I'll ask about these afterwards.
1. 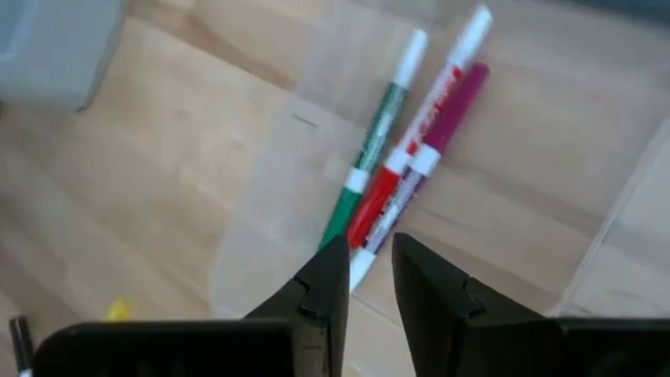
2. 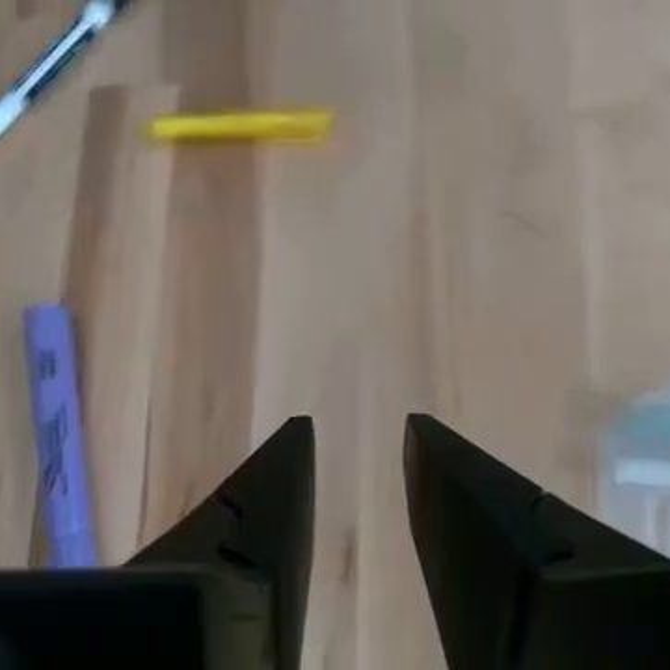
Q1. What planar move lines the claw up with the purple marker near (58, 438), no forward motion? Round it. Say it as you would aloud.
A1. left eleven centimetres; down six centimetres

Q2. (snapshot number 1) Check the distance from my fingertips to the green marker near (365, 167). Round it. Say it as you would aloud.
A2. seven centimetres

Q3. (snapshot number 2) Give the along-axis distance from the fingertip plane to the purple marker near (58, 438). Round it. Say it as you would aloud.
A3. eleven centimetres

